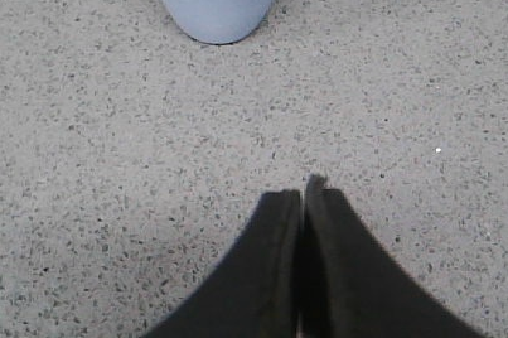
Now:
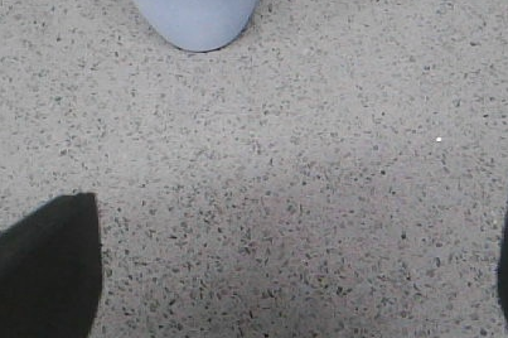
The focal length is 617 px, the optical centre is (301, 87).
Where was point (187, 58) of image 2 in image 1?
[200, 49]
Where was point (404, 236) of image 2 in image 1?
[397, 239]
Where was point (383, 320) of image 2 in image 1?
hidden
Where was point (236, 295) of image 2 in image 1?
hidden
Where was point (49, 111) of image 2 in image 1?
[61, 87]
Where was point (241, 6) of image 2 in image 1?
[259, 0]
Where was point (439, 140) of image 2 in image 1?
[438, 150]
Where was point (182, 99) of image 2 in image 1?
[191, 87]
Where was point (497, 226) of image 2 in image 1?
[490, 238]
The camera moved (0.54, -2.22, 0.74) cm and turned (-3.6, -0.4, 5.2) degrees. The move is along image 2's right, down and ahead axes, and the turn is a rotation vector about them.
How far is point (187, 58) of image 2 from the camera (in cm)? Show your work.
Same point in image 1: (200, 49)
Lens distortion: small
With the camera's turn undone = (200, 49) rotated by (3.6, 0.4, -5.2) degrees = (199, 19)
Disparity in y = 19 − 58 = -39 px
Pixels from centre = 19 − 87 = -68 px
Depth = (focal length × move down − pixels from centre × move ahead) ÷ disparity = (617 × (-2.22) − (-68) × 0.74) ÷ (-39) = (-1369.74 − (-50.32)) ÷ (-39) = -1319.42 ÷ (-39) = 33.8 cm
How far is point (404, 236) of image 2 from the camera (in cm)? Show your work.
Same point in image 1: (397, 239)
Lens distortion: small
With the camera's turn undone = (397, 239) rotated by (3.6, 0.4, -5.2) degrees = (412, 189)
Disparity in y = 189 − 236 = -47 px
Pixels from centre = 189 − 87 = 102 px
Depth = (focal length × move down − pixels from centre × move ahead) ÷ disparity = (617 × (-2.22) − 102 × 0.74) ÷ (-47) = (-1369.74 − 75.48) ÷ (-47) = -1445.22 ÷ (-47) = 30.7 cm
